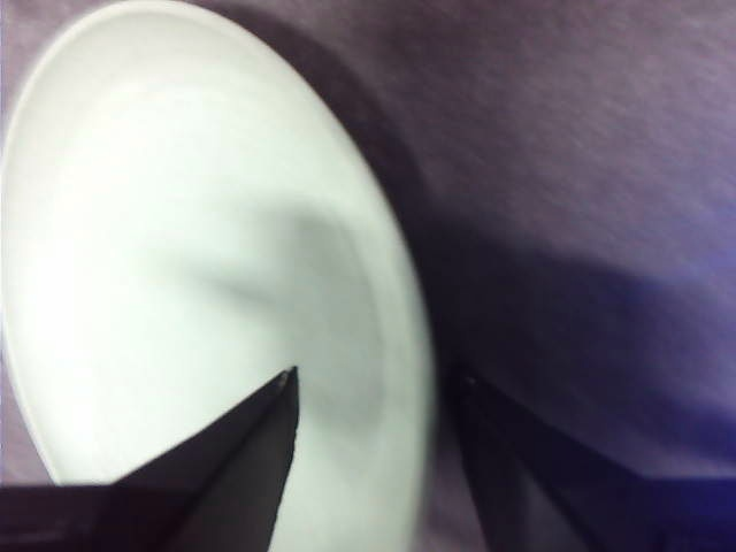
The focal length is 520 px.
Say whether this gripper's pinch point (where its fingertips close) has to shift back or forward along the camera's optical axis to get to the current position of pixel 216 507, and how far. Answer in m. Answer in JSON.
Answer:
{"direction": "back", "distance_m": 0.042}

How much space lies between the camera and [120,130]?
0.594 ft

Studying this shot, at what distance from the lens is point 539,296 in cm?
11.9

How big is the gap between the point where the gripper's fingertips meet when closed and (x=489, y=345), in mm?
30

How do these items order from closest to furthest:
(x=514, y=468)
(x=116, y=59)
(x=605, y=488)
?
(x=605, y=488) → (x=514, y=468) → (x=116, y=59)

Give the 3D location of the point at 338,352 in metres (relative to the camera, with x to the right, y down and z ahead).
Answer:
(-0.011, 0.021, 0.146)

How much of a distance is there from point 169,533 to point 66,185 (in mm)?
182

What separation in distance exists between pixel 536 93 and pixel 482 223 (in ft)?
0.100

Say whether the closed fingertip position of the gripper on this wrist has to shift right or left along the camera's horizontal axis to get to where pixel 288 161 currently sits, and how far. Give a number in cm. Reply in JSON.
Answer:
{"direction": "left", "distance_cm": 2.5}

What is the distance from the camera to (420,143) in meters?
0.129

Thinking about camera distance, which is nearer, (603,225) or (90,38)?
(603,225)

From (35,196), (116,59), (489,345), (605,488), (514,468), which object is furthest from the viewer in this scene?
(35,196)

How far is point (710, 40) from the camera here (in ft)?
0.310

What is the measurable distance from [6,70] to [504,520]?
304mm

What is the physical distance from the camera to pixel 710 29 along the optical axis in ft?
0.309

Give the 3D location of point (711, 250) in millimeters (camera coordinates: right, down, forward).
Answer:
(64, -5, 100)

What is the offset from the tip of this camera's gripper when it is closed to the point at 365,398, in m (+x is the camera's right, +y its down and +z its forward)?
(-0.004, 0.004, 0.020)

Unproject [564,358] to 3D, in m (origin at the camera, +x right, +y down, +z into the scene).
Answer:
(0.043, 0.019, 0.119)

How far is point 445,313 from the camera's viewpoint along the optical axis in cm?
13.4

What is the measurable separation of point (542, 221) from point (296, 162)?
66 mm

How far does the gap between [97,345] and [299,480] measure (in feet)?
0.364

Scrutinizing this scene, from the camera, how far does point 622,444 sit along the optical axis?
115 mm

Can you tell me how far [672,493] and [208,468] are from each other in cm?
6.5

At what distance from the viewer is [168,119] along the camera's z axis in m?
0.166

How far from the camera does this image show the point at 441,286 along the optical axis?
133 millimetres

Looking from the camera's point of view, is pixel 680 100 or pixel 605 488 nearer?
pixel 605 488

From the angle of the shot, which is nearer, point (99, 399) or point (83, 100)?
point (83, 100)
